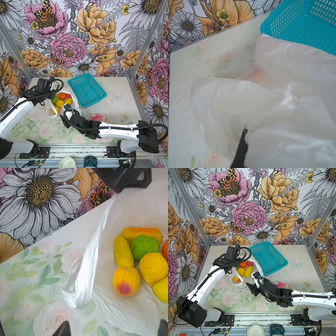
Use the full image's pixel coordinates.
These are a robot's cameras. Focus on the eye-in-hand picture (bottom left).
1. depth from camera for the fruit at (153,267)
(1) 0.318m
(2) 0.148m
(1) 0.318m
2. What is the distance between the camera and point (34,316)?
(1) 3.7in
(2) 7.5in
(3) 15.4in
(3) 15.4in
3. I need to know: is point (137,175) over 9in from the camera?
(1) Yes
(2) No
(2) No
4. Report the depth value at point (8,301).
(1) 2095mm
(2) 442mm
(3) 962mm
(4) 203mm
(2) 442mm
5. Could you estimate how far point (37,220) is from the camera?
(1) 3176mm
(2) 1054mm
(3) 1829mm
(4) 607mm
(4) 607mm
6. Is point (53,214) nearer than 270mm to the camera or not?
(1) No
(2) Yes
(1) No
